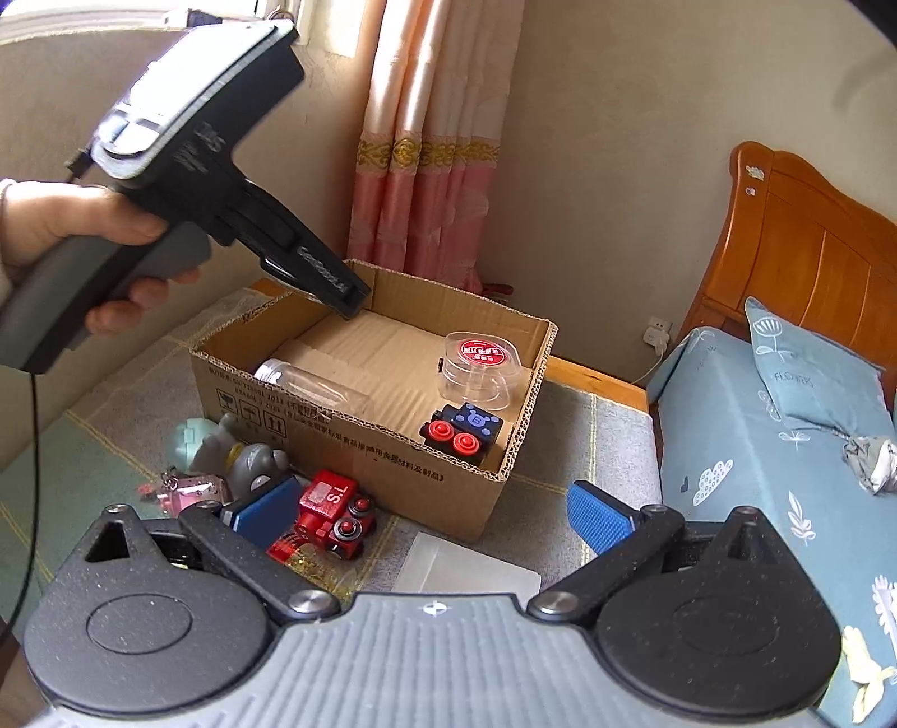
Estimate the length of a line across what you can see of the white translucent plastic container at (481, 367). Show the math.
Physical size ≈ 7.2 cm
Edges: (441, 365), (520, 378)
Apparent size = √((520 − 441)² + (378 − 365)²) = 80 px
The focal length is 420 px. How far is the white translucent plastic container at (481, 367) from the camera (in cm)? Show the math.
Distance from the camera = focal length × physical size ÷ apparent size = 420 × 7.2 ÷ 80 = 37.8 cm
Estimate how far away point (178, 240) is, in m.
0.164
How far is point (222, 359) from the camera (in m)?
0.320
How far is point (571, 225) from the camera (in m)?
1.208
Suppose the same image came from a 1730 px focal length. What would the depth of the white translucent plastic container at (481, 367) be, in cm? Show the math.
Distance from the camera = focal length × physical size ÷ apparent size = 1730 × 7.2 ÷ 80 = 155.7 cm
